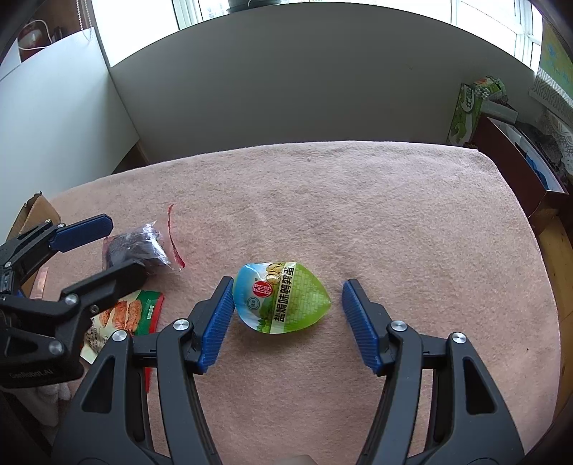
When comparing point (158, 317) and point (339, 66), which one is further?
point (339, 66)

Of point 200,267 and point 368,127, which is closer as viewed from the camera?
point 200,267

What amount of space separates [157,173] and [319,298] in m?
0.23

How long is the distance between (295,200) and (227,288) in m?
0.09

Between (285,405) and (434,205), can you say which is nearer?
(285,405)

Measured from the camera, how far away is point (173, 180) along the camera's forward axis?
0.678 ft

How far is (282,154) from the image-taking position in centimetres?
20.2

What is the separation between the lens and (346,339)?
0.337 feet

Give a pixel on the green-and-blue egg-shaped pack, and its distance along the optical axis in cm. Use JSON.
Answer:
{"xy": [283, 296], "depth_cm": 10.4}

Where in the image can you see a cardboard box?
(34, 215)

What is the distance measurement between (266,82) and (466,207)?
1.848ft

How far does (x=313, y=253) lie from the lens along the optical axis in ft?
0.45

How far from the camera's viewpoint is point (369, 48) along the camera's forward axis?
400 mm

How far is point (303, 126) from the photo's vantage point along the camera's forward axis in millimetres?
613

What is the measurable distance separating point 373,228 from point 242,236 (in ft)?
0.30

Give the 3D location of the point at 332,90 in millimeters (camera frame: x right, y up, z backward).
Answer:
(122, 371, -514)

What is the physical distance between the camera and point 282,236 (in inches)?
5.82

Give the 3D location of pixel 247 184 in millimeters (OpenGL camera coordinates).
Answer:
(-34, 36, -184)

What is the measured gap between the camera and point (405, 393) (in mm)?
42
